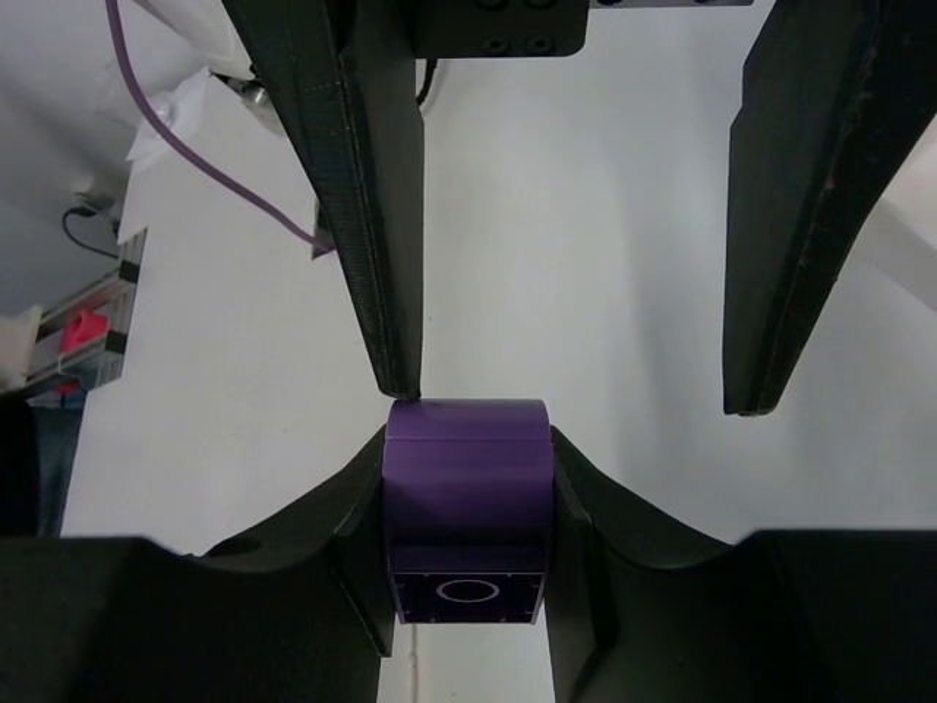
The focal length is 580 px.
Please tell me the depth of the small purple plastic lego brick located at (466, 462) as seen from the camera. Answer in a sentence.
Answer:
The small purple plastic lego brick located at (466, 462) sits about 109 mm away.
